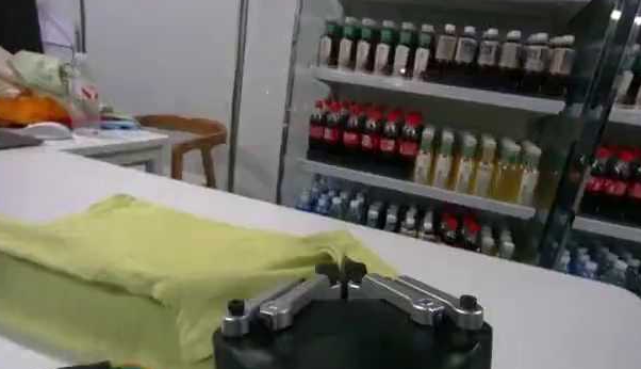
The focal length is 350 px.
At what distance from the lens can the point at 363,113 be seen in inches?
54.07

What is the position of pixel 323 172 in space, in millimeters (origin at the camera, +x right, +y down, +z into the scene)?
(11, -48, 1401)

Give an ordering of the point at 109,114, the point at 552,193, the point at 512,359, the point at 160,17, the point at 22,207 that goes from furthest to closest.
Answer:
the point at 160,17, the point at 109,114, the point at 552,193, the point at 22,207, the point at 512,359

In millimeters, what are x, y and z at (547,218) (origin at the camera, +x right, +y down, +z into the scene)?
(722, 106, 1085)

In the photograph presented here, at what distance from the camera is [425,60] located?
1.232m

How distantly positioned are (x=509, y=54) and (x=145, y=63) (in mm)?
2152

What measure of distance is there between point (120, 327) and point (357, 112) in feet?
3.900

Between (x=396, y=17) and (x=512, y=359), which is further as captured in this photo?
(x=396, y=17)

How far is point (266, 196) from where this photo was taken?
2.188 metres

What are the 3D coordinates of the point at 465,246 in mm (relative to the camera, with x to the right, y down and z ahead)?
(542, 232, 1287)

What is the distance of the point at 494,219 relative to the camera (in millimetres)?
1396

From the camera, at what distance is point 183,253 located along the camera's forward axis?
17.18 inches

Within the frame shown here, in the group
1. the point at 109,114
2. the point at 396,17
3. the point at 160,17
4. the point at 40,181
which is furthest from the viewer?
the point at 160,17

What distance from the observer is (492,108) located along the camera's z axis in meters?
1.490

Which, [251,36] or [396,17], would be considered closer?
[396,17]

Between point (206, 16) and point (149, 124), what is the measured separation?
724mm

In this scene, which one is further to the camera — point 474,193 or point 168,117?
point 168,117

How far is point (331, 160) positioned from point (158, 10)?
164.0cm

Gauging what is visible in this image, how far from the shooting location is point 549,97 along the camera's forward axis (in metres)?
1.145

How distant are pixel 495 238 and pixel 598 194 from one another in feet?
1.207

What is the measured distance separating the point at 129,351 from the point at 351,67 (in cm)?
124.1

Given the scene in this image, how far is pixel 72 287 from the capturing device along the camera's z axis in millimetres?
341

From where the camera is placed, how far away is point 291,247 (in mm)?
460
